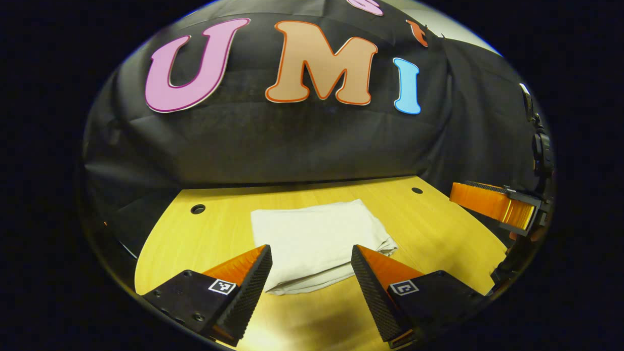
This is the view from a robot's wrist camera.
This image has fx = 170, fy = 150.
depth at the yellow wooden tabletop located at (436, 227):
0.355 metres
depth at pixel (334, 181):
0.536 metres
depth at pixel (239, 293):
0.059 metres
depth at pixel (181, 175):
0.355 metres
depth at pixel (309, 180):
0.485 metres
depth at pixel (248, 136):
0.348 metres
